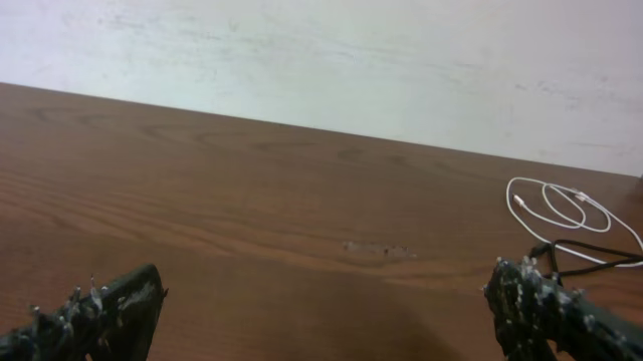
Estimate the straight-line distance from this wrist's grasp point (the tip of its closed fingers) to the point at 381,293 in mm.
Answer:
229

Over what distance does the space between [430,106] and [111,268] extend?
52.5cm

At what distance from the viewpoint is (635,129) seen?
0.56 meters

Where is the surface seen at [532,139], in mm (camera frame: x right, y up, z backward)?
(390, 71, -588)

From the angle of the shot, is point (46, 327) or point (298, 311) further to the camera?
point (298, 311)

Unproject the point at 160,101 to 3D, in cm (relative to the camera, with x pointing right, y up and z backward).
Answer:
(-30.8, 15.1, -63.2)

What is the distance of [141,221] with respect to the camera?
354 millimetres

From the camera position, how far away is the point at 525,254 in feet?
1.22

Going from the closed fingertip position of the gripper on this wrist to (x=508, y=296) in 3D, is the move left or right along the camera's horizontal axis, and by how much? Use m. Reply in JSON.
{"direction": "right", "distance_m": 0.050}

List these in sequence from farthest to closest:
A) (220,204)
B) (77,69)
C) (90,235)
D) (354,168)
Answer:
(77,69)
(354,168)
(220,204)
(90,235)

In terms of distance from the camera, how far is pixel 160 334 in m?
0.25

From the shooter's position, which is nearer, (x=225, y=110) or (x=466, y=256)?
(x=466, y=256)

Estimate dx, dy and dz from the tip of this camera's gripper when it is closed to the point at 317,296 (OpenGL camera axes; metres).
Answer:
(0.000, -0.072, -0.200)

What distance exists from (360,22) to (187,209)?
1.278ft

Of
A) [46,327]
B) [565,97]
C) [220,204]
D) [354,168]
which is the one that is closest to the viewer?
[46,327]

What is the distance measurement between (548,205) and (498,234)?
0.14 metres

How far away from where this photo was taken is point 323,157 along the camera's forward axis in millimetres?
523

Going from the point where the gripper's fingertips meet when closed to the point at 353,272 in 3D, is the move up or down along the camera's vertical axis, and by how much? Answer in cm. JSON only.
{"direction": "down", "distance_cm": 5.8}

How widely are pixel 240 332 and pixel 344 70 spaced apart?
17.64 inches

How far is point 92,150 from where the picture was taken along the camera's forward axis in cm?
46.8

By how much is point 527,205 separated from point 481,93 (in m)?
0.21

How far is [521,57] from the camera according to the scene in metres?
0.52

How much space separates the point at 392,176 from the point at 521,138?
285 mm

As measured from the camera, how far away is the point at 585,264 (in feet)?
1.21

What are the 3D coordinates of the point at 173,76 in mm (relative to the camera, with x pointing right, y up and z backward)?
(-270, 190, -603)

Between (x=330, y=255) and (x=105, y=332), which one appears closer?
(x=105, y=332)

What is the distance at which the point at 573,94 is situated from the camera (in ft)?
1.77
